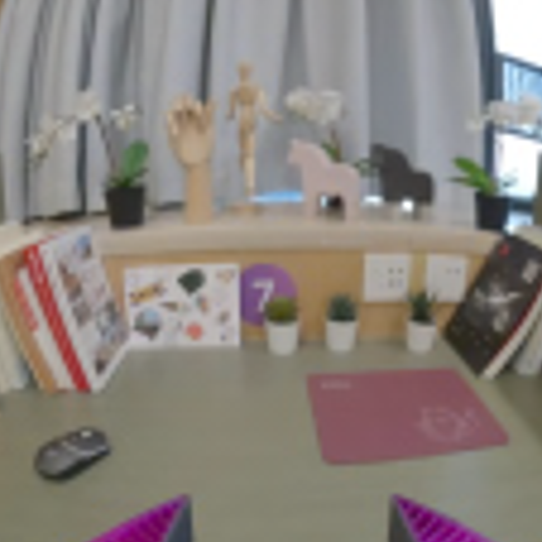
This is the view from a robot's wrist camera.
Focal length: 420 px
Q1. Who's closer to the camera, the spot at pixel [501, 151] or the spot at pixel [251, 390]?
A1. The spot at pixel [251, 390].

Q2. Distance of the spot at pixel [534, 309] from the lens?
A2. 58.8 cm.

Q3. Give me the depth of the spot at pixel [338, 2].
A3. 97.5 cm.

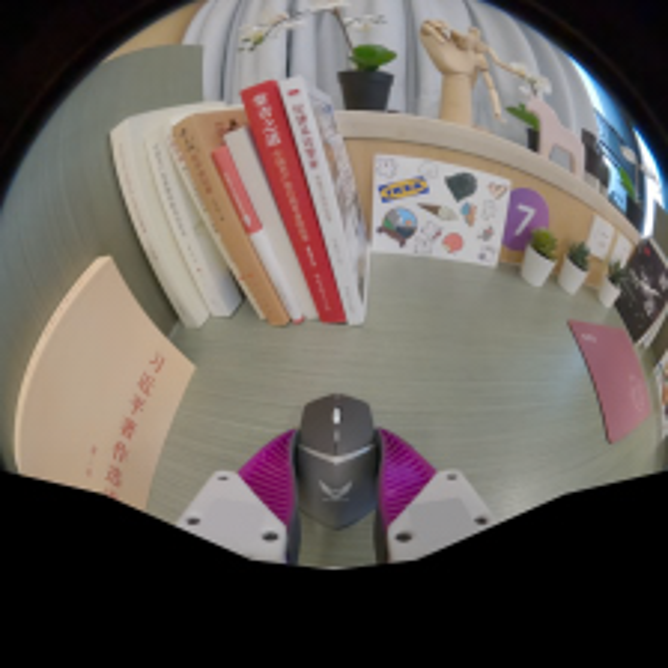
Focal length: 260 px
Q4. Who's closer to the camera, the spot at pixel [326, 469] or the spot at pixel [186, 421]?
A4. The spot at pixel [326, 469].

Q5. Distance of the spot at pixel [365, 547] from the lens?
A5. 13.8 cm.

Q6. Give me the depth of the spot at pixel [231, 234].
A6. 20.5 cm.

